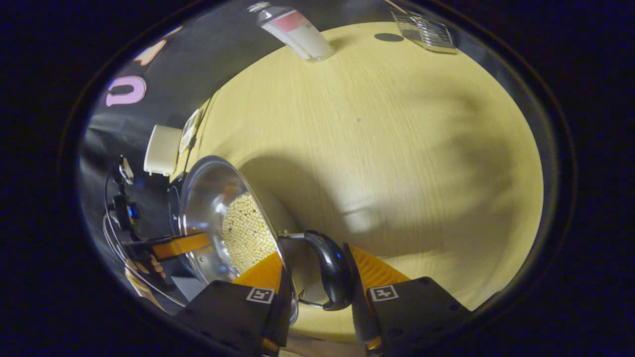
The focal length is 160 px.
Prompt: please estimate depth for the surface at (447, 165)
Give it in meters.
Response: 0.115 metres

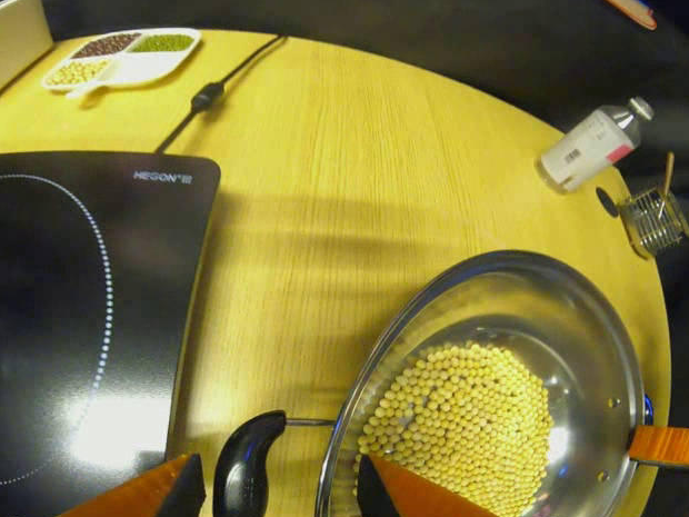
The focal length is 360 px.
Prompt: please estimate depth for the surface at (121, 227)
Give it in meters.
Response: 0.158 metres

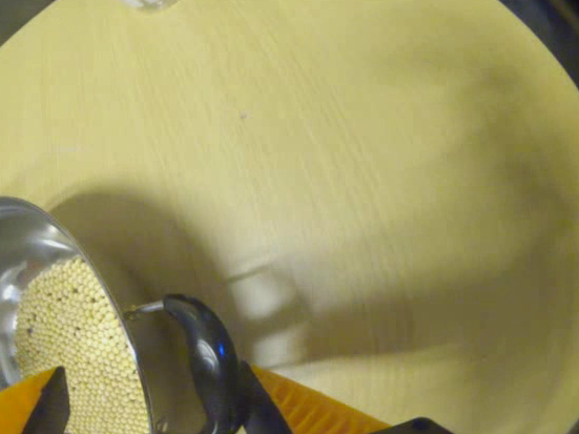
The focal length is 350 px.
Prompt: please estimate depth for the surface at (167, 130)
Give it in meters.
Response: 0.226 metres

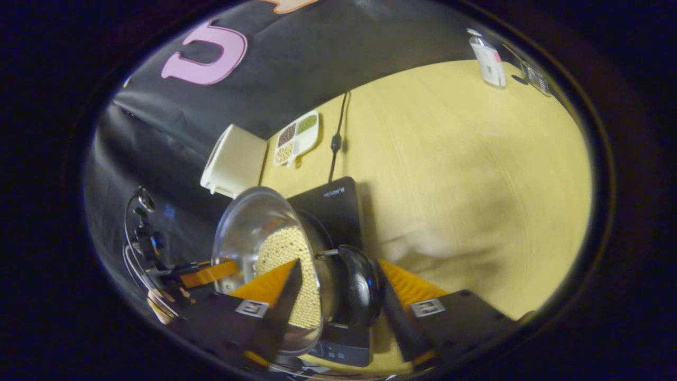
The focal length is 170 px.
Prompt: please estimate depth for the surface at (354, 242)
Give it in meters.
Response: 0.194 metres

